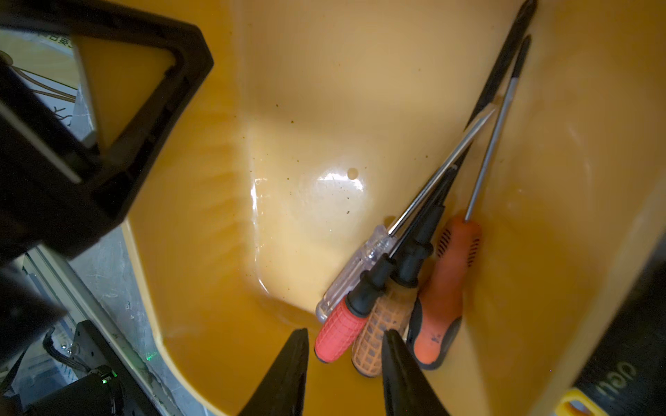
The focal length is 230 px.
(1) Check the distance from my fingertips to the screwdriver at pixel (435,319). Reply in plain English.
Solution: From the fingertips, the distance to the screwdriver at pixel (435,319) comes to 0.058 m.
